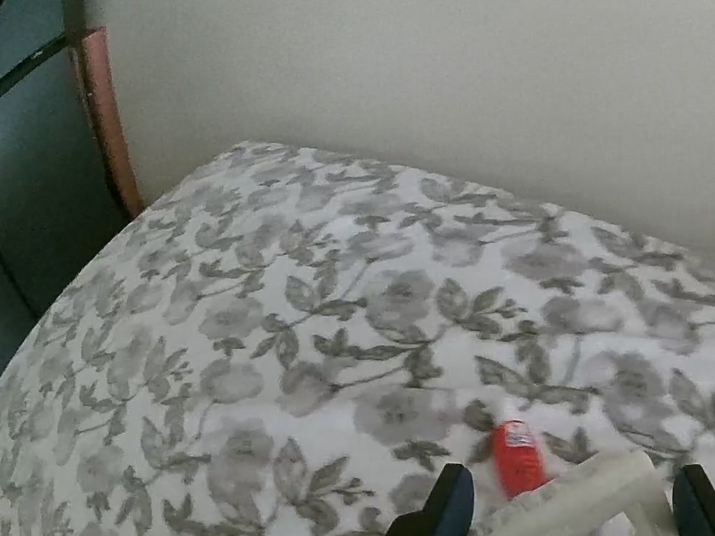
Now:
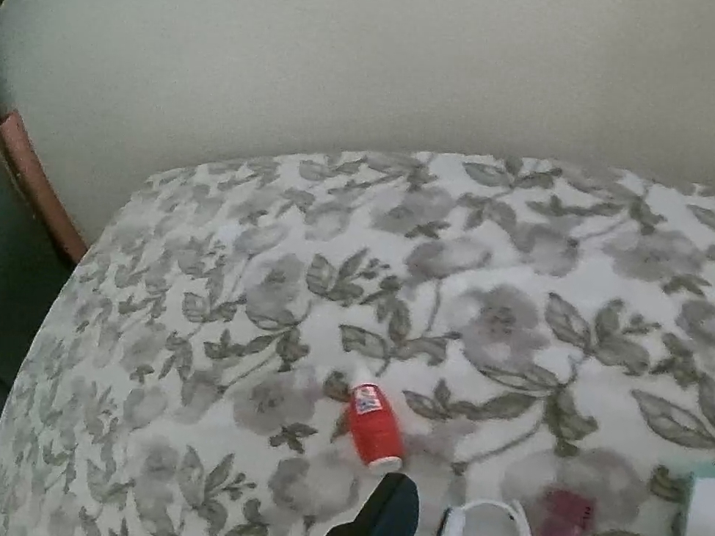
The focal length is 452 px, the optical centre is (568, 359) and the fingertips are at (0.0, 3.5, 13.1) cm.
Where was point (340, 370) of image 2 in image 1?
[483, 401]
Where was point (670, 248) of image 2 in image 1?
out of view
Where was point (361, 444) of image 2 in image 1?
[506, 476]
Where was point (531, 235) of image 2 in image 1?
[657, 312]
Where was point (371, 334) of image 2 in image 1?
[511, 372]
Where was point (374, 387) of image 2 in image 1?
[523, 424]
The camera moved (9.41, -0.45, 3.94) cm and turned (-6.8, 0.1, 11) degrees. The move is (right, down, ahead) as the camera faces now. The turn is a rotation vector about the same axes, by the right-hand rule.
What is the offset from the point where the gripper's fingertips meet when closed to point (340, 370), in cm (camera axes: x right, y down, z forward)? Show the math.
In image 1: (483, 401)
Lens distortion: too large to triangulate
Estimated depth ≈ 27.9 cm
Right of the camera ≈ -15.5 cm
Down from the camera ≈ 0.7 cm
Offset = (right, down, depth) - fingertips = (-15.5, 0.7, 27.9) - (0.0, 3.5, 13.1) = (-15.5, -2.8, 14.8) cm
Between the fingers? no
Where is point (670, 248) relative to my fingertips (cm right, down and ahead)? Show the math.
In image 1: out of view, so can't triangulate
Estimated depth ≈ 34.4 cm
Right of the camera ≈ 8.0 cm
Down from the camera ≈ -8.8 cm
Offset = (right, down, depth) - fingertips = (8.0, -8.8, 34.4) - (0.0, 3.5, 13.1) = (8.0, -12.3, 21.3) cm
Between the fingers? no
